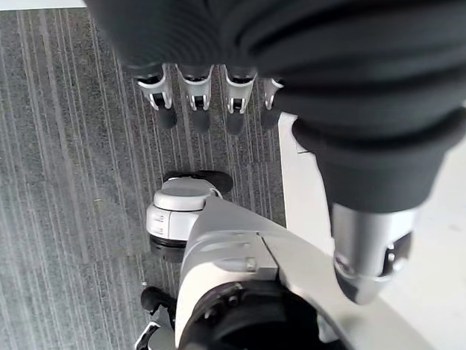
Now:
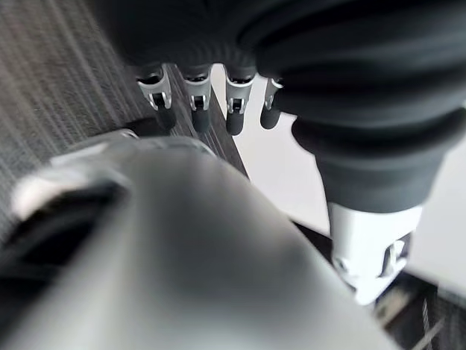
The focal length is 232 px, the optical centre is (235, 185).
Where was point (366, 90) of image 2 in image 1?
on the gripper
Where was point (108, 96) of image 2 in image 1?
[194, 146]
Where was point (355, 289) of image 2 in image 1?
on the gripper
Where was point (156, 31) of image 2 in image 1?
on the gripper
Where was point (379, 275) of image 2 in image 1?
on the gripper
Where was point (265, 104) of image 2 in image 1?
on the gripper
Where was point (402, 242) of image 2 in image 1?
on the gripper
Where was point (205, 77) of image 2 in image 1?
on the gripper
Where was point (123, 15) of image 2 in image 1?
on the gripper
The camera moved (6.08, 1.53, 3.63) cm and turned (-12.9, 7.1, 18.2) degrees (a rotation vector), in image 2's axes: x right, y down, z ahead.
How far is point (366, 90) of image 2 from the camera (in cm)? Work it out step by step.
In image 1: it moves with the camera, so can't triangulate
Depth by eye ≈ 4.8 cm
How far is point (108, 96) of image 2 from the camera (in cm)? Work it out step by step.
In image 1: (194, 146)
Lens distortion: small
With the camera's turn undone = (194, 146) rotated by (12.9, -7.1, -18.2) degrees = (140, 109)
Shift in x = 140 - 108 = 32 px
Pixels from centre = 140 - 235 = -95 px
Depth = (focal length * move right - pixels from centre * move ahead) / shift = (232 * 6.08 - (-95) * 3.63) / 32 = (1410.56 - (-344.85)) / 32 = 1755.41 / 32 = 54.9 cm
